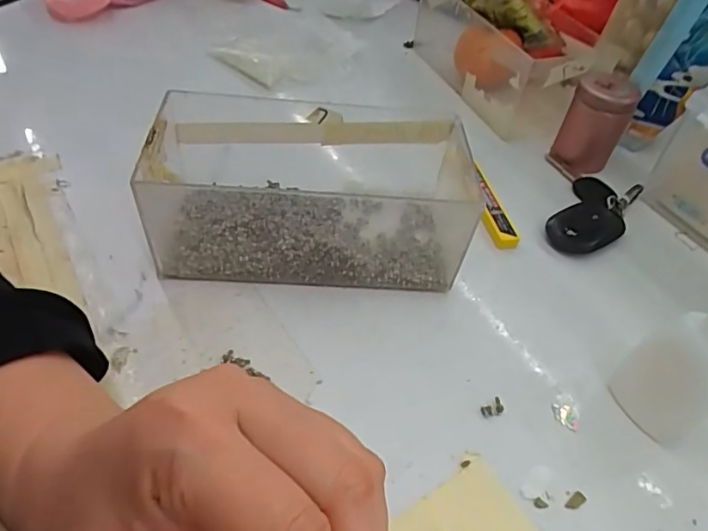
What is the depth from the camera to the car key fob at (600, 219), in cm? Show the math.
Edge pixels: (550, 245), (642, 186)
Actual span across the view ≈ 7.9 cm
Span in pixels = √((642 - 550)² + (245 - 186)²) = 109 px
Focal length ≈ 540 px
Distance from the camera = focal length × actual span / span in pixels = 540 × 7.9 / 109 = 39.1 cm
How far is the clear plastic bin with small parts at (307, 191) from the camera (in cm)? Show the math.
Edge pixels: (130, 182), (483, 204)
Actual span across the view ≈ 21.7 cm
Span in pixels = √((483 - 130)² + (204 - 182)²) = 354 px
Distance from the camera = focal length × actual span / span in pixels = 540 × 21.7 / 354 = 33.1 cm
